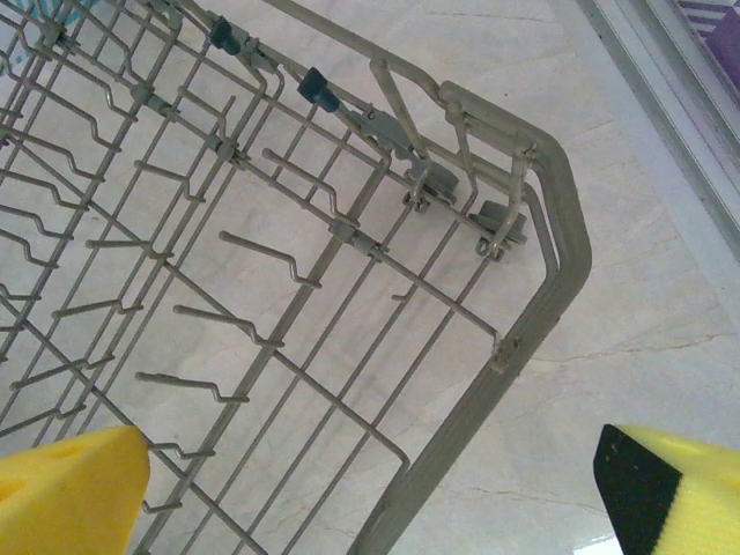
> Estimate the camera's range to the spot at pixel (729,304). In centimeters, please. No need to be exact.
about 25 centimetres
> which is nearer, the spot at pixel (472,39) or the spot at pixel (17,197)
the spot at pixel (472,39)
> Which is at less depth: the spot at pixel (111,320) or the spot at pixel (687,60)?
the spot at pixel (687,60)
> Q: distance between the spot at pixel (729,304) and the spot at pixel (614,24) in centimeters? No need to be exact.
about 19 centimetres
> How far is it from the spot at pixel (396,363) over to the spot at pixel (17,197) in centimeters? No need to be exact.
about 37 centimetres
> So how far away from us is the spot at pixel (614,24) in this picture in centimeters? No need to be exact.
about 29 centimetres
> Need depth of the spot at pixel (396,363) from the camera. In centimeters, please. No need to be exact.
about 30 centimetres
